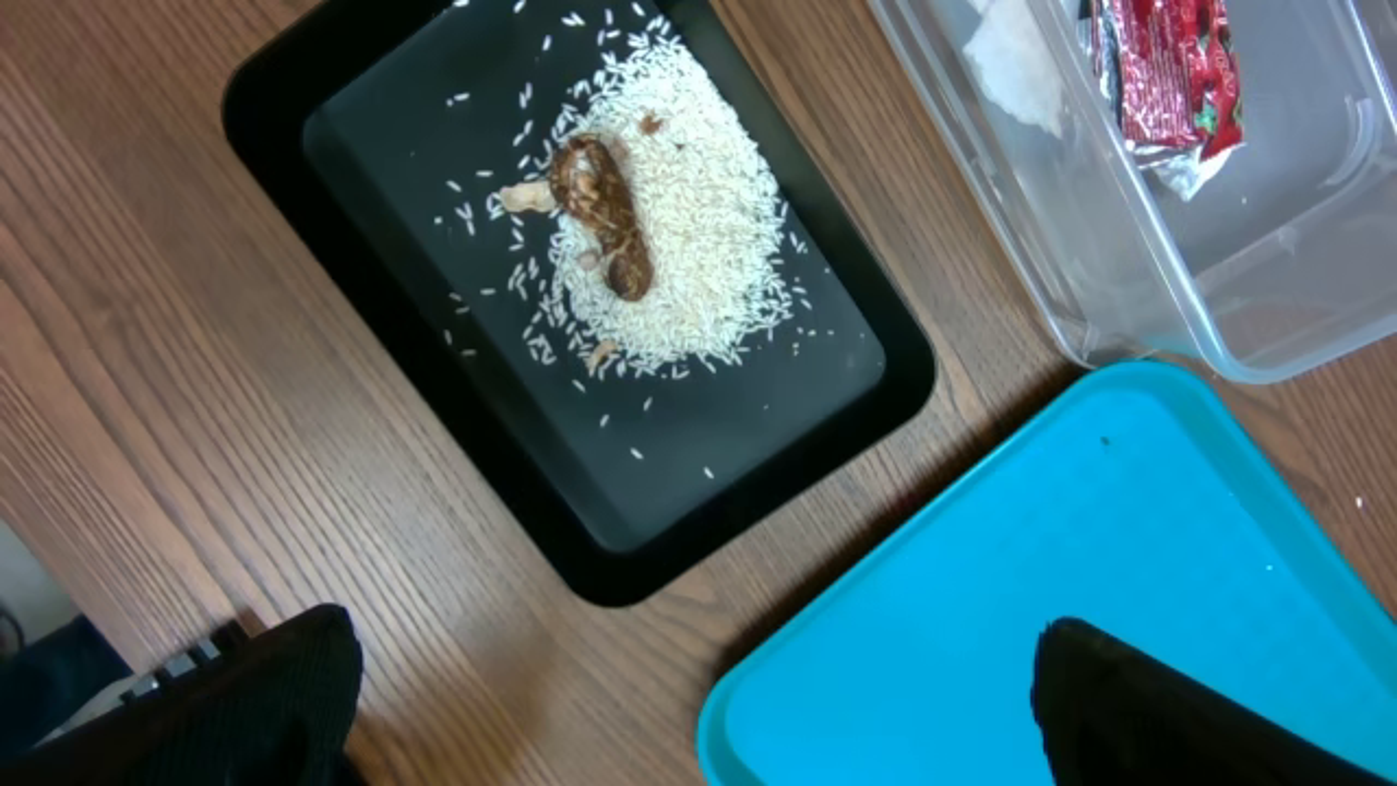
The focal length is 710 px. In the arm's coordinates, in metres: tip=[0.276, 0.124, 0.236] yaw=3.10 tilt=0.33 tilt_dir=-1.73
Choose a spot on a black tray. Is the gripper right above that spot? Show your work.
Black tray: pixel (393, 348)
Where the gripper would land: (677, 401)
Gap right in the image ≈ -0.131 m
Gap up in the image ≈ 0.025 m
Image right, in the arm's axes = (cos(yaw), sin(yaw)) = (cos(3.10), sin(3.10)) = (-0.999, 0.042)
Image up, in the arm's axes = (-sin(yaw), cos(yaw)) = (-0.042, -0.999)
Move = gap right × image right + gap up × image up = -0.131 × (-0.999, 0.042) + 0.025 × (-0.042, -0.999) = (0.130, -0.030) m
Target = tip + move = (0.276, 0.124) + (0.130, -0.030) = (0.406, 0.094) m
Distance to move = √(0.130² + (-0.030)²) = 0.133 m
Lined up (within 0.02 m)? 0.133 ≥ 0.02, so no
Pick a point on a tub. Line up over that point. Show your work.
Tub: pixel (1136, 306)
Where the gripper would land: (677, 401)
Gap right in the image ≈ 0.182 m
Gap up in the image ≈ 0.048 m
Image right, in the arm's axes = (cos(yaw), sin(yaw)) = (cos(3.10), sin(3.10)) = (-0.999, 0.042)
Image up, in the arm's axes = (-sin(yaw), cos(yaw)) = (-0.042, -0.999)
Move = gap right × image right + gap up × image up = 0.182 × (-0.999, 0.042) + 0.048 × (-0.042, -0.999) = (-0.184, -0.040) m
Target = tip + move = (0.276, 0.124) + (-0.184, -0.040) = (0.092, 0.084) m
Distance to move = √((-0.184)² + (-0.040)²) = 0.188 m
Lined up already (within 0.02 m)? 0.188 ≥ 0.02, so no
